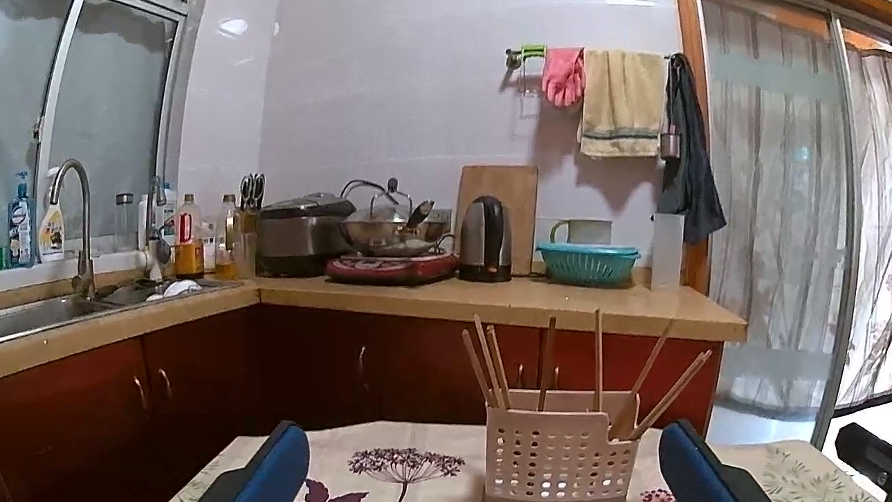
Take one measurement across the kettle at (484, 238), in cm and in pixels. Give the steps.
Physical size ≈ 13.9 cm
Edges: (460, 238), (511, 238)
Size in the image = 511 - 460 = 51 px
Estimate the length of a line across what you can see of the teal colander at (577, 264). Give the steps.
Physical size ≈ 23.7 cm
Edges: (544, 262), (632, 268)
Size in the image = √((632 - 544)² + (268 - 262)²) = 88 px
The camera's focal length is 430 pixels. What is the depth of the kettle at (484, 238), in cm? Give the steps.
Depth = focal length × physical size / size in the image = 430 × 13.9 / 51 = 117.2 cm
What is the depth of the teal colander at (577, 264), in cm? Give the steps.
Depth = focal length × physical size / size in the image = 430 × 23.7 / 88 = 115.8 cm
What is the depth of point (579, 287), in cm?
110.1
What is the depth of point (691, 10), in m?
1.076
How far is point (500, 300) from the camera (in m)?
0.891
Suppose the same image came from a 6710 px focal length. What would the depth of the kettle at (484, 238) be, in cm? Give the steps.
Depth = focal length × physical size / size in the image = 6710 × 13.9 / 51 = 1828.8 cm
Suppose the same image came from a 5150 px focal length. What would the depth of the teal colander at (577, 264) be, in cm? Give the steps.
Depth = focal length × physical size / size in the image = 5150 × 23.7 / 88 = 1387.0 cm
